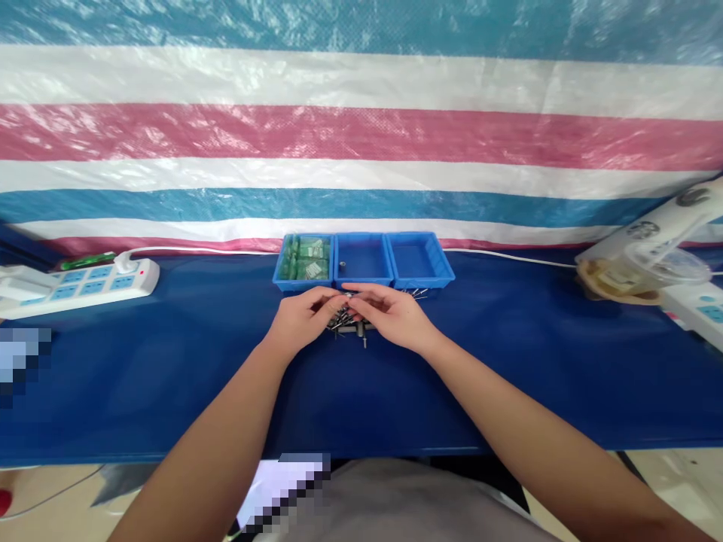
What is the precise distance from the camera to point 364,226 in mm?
461

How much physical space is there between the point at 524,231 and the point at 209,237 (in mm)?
594

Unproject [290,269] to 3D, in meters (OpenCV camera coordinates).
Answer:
(-0.125, -0.004, 0.410)

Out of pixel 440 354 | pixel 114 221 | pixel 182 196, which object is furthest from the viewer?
pixel 114 221

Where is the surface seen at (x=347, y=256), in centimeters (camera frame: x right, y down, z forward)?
(-3.0, -4.1, 48.7)

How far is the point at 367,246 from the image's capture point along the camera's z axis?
490mm

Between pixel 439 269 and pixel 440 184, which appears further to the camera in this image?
pixel 439 269

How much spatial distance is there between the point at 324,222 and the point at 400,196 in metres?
0.150

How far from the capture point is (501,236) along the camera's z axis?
480 millimetres

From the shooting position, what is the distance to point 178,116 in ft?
0.858

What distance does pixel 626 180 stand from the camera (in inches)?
14.44

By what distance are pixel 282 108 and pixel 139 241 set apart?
43.3 centimetres

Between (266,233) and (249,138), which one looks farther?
(266,233)

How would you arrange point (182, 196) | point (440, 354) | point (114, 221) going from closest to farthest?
point (440, 354)
point (182, 196)
point (114, 221)

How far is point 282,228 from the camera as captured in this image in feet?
1.467

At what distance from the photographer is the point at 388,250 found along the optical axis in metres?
0.435

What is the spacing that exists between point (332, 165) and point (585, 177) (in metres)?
0.362

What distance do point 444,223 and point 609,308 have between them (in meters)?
0.355

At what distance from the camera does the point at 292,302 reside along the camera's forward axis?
0.985ft

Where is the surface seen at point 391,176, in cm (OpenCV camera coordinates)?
(4.5, -19.1, 36.5)

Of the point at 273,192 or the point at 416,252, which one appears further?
the point at 416,252

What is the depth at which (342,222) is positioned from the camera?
452 millimetres

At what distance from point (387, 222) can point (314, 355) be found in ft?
1.100
